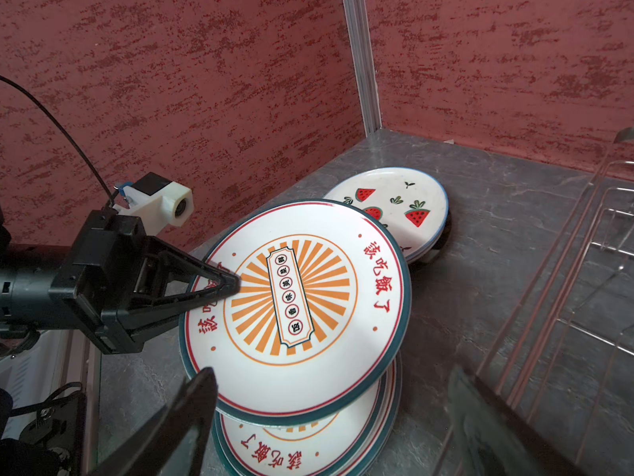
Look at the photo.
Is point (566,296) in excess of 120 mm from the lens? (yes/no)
yes
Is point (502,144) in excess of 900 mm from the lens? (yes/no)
no
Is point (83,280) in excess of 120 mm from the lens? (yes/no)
yes
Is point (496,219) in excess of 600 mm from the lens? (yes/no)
no
